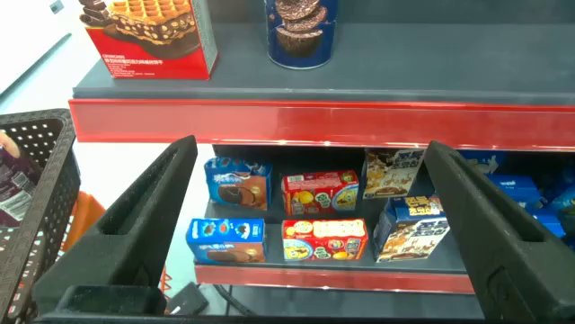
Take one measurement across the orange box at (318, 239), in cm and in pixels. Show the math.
Physical size ~ 15.6 cm
Edges: (283, 240), (367, 239)
Size in pixels = sqrt((367 - 283)**2 + (240 - 239)**2) = 84 px
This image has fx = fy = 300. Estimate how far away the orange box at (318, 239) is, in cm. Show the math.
Depth = focal length * physical size / size in pixels = 300 * 15.6 / 84 = 55.7 cm
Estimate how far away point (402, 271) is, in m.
0.559
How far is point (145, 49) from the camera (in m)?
0.265
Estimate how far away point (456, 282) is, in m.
0.570
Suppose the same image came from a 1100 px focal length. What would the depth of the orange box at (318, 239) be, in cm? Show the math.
Depth = focal length * physical size / size in pixels = 1100 * 15.6 / 84 = 204.3 cm
